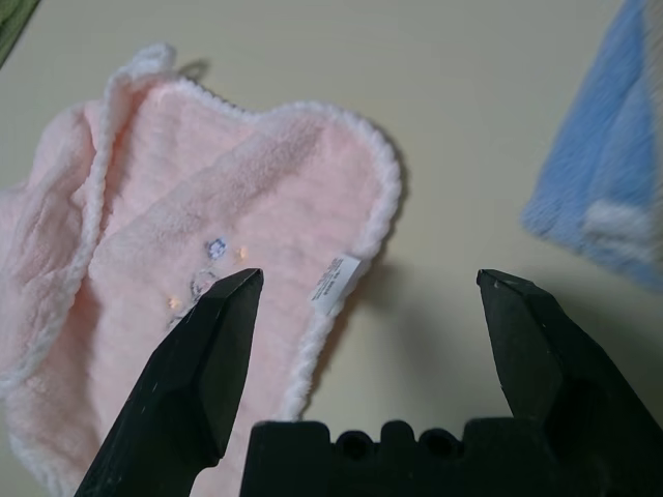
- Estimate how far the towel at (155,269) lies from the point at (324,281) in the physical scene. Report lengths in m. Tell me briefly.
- The real-world distance between the point at (324,281) and the towel at (155,269) is approximately 0.109 m.
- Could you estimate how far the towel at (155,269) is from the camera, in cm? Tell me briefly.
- The towel at (155,269) is at a depth of 23.0 cm.
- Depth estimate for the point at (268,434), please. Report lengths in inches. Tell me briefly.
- The range from the camera to the point at (268,434) is 2.6 in.
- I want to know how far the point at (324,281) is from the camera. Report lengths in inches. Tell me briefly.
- Along the camera's viewing axis, the point at (324,281) is 7.1 in out.
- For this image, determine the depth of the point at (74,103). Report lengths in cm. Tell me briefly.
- In camera coordinates, the point at (74,103) has a depth of 33.4 cm.
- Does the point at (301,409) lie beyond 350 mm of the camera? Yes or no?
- No
